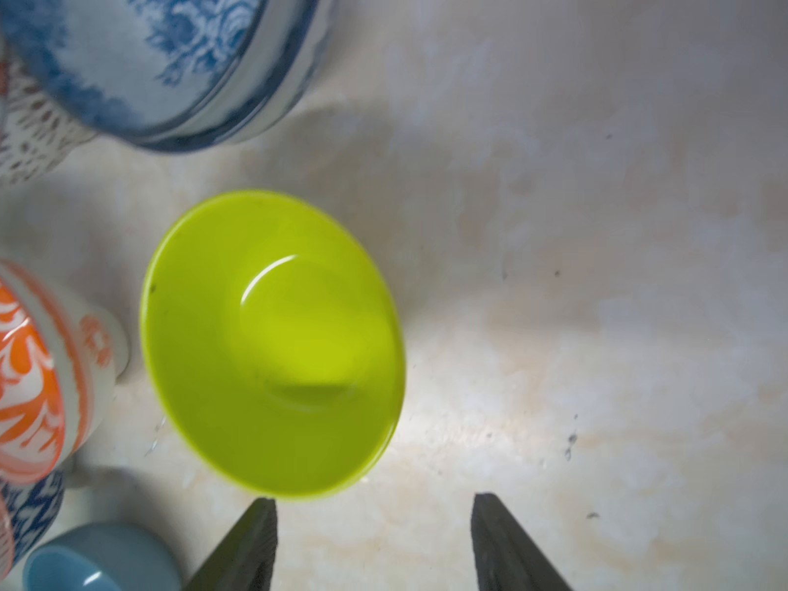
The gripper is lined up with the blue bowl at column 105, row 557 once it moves 16.3 centimetres to the left and 13.1 centimetres down.
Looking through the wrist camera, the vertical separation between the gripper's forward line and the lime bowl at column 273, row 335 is 0.2 centimetres up.
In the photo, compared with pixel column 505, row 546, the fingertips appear higher.
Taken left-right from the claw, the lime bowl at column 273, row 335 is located 4.9 centimetres to the left.
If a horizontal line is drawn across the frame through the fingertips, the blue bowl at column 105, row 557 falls below it.
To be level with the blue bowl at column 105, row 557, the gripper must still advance 5.3 centimetres.
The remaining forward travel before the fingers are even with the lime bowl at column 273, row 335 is 7.8 centimetres.
